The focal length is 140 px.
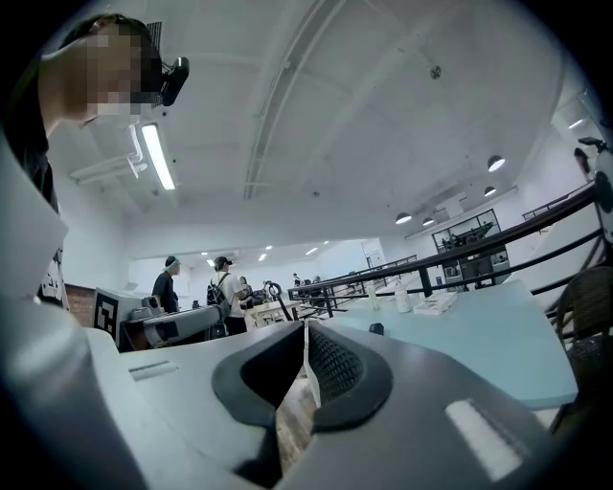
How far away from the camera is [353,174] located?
3.641 meters

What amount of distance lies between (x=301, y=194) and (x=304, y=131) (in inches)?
76.51

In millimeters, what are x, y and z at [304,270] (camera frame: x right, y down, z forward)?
(-73, 885, 6021)

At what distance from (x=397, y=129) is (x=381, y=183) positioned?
196.1cm

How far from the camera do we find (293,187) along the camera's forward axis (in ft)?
11.943

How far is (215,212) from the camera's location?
3.040 metres

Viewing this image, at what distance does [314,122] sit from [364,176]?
228.8 cm

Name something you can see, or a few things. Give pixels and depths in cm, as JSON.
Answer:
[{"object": "case", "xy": [375, 328], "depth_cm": 58.2}]

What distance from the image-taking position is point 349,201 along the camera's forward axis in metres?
4.857

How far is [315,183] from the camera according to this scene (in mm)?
3745

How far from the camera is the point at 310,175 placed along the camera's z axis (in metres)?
3.418

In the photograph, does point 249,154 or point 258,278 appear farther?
point 258,278

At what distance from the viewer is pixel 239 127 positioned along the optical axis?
5.743 ft

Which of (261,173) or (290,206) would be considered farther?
(290,206)

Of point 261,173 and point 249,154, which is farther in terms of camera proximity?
point 261,173

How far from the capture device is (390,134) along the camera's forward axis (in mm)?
2417

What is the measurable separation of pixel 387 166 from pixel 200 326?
4709mm

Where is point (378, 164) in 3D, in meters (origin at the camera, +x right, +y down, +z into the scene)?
(1.940, -2.269, 3.311)
